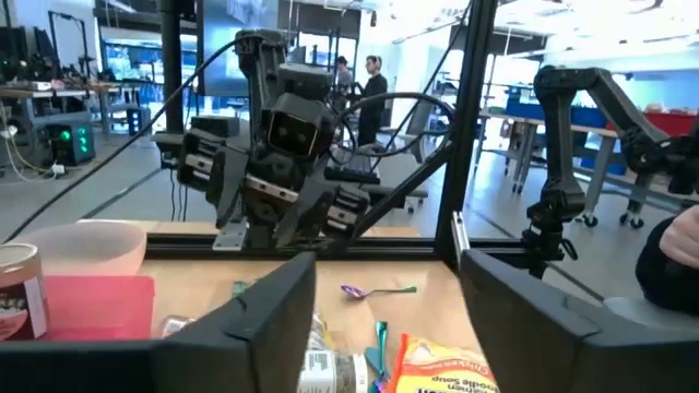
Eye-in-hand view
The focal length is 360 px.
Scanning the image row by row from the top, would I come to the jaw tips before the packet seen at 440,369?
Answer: Yes.
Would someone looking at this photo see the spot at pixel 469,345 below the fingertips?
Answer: Yes.
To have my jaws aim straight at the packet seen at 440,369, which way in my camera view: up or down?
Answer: Go down to aim at the packet seen at 440,369.
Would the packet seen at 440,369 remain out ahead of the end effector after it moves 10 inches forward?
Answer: no
